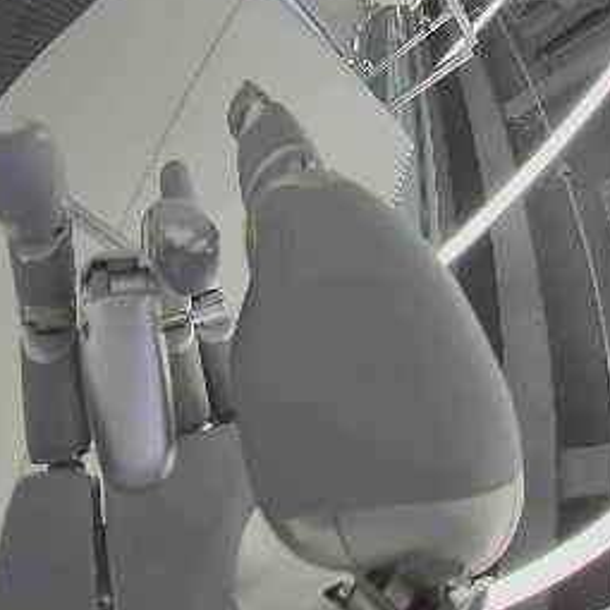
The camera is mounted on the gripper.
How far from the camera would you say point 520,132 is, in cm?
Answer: About 230.3 cm.
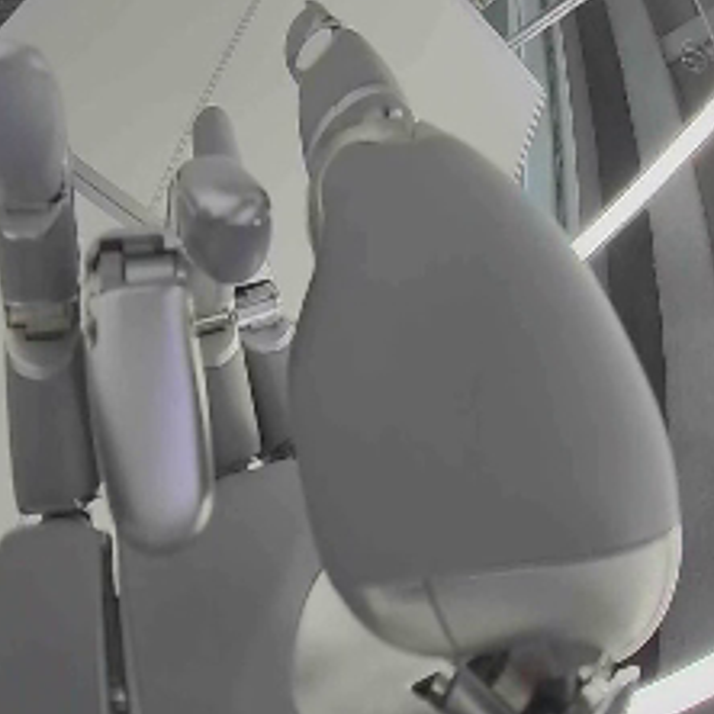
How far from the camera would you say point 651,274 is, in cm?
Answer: About 210.3 cm.
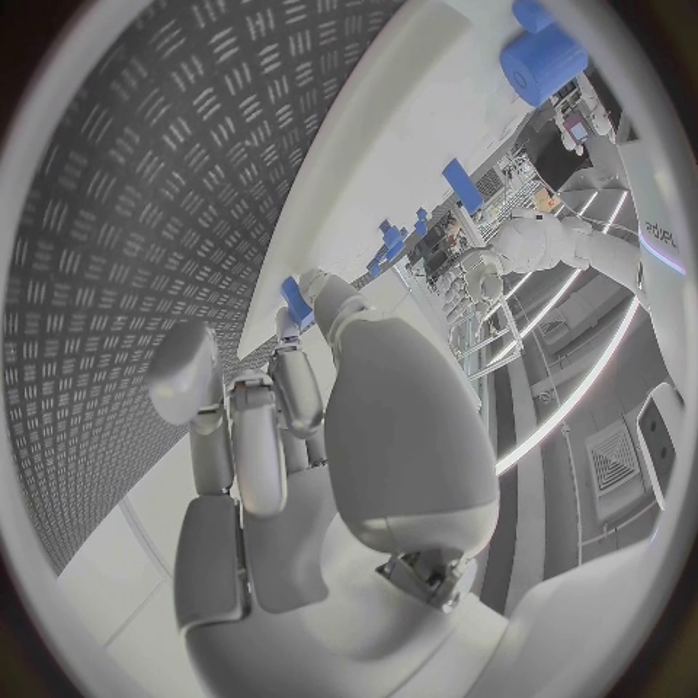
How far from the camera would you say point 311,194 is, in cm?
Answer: About 6.4 cm.
